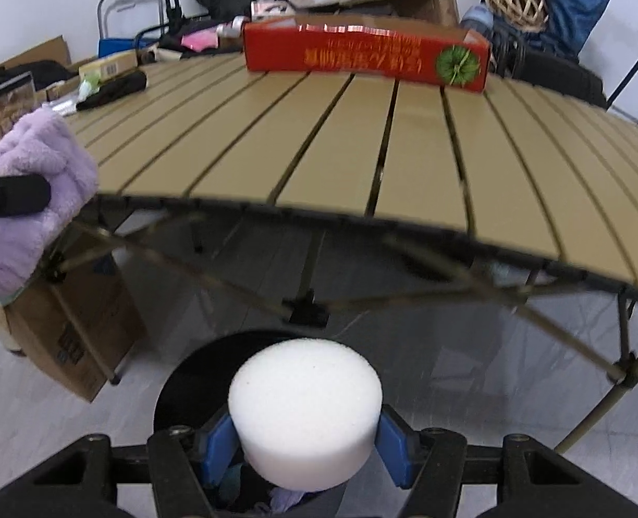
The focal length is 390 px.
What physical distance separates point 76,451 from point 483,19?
94.0 centimetres

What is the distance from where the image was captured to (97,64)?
62.6 centimetres

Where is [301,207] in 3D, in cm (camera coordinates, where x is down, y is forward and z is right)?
(-3.1, 22.7, -1.0)

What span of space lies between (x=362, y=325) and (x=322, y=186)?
0.585m

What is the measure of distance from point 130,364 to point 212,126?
1.917 feet

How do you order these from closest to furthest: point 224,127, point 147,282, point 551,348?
point 224,127, point 551,348, point 147,282

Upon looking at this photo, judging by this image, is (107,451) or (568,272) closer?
(107,451)

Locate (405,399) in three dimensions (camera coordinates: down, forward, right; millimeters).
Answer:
(252, 660, 159)

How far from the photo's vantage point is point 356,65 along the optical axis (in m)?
0.478

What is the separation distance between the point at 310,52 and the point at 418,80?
14.8cm

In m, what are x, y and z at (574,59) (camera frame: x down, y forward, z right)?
(-0.551, 0.745, 0.651)

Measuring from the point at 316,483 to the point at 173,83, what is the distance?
1.880ft

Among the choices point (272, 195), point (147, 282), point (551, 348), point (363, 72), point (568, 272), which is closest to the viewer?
point (568, 272)

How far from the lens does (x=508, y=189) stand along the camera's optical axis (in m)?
0.254

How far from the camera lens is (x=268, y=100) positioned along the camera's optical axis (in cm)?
39.8

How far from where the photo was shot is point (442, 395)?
662mm

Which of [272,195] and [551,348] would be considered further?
[551,348]

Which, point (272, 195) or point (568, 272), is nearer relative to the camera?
point (568, 272)

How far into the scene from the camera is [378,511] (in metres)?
0.500

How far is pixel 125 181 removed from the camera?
268 millimetres

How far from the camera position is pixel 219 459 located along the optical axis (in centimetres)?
9.5

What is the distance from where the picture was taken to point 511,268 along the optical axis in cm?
20.3

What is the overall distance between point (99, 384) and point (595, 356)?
32.56 inches
